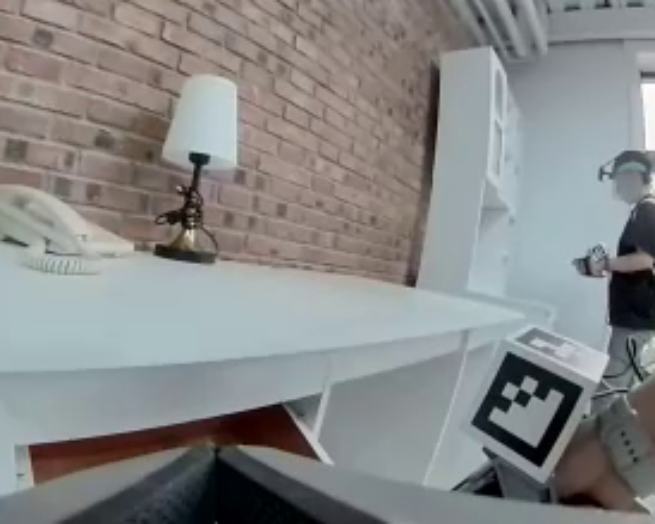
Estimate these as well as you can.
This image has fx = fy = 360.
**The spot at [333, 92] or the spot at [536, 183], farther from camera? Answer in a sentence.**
The spot at [536, 183] is further away.

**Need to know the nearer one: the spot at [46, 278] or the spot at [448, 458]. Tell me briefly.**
Closer: the spot at [46, 278]

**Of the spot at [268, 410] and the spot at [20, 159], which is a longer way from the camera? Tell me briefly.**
The spot at [20, 159], I'd say.

